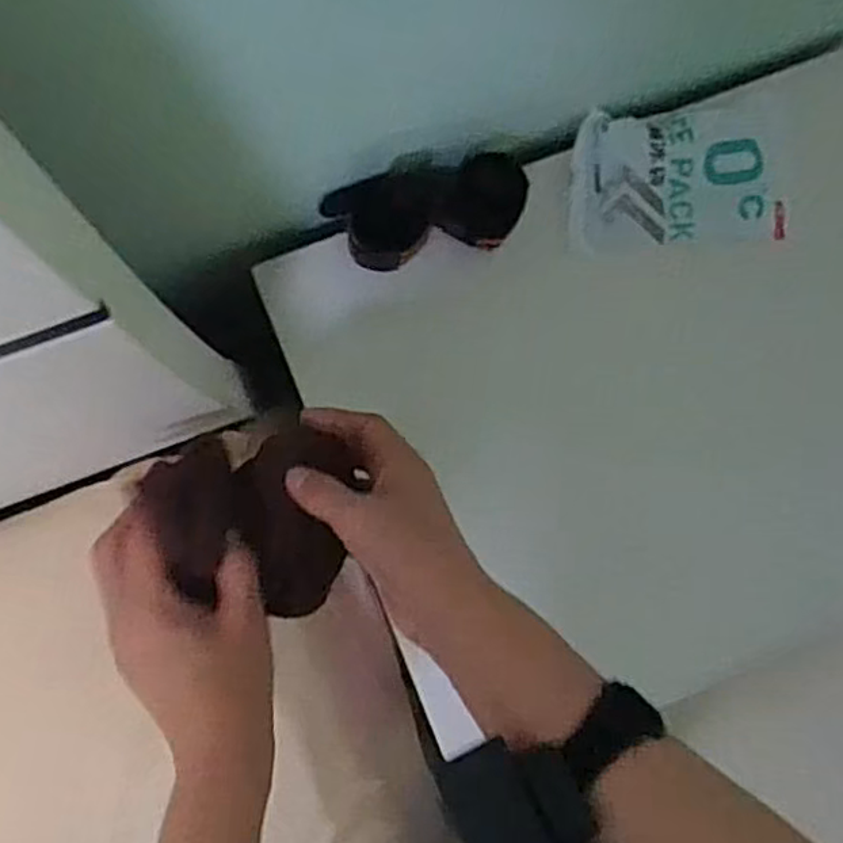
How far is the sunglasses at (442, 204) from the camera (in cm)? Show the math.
Edges: (320, 216), (524, 171)
Real size ~ 13.8 cm
Size in the image = sqrt((524 - 320)**2 + (216 - 171)**2) = 209 px
Focal length ~ 820 px
Depth = focal length * real size / size in the image = 820 * 13.8 / 209 = 54.1 cm
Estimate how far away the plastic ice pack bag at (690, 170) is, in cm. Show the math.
Edges: (570, 184), (781, 174)
Real size ~ 14.7 cm
Size in the image = sqrt((781 - 570)**2 + (184 - 174)**2) = 211 px
Depth = focal length * real size / size in the image = 820 * 14.7 / 211 = 57.1 cm
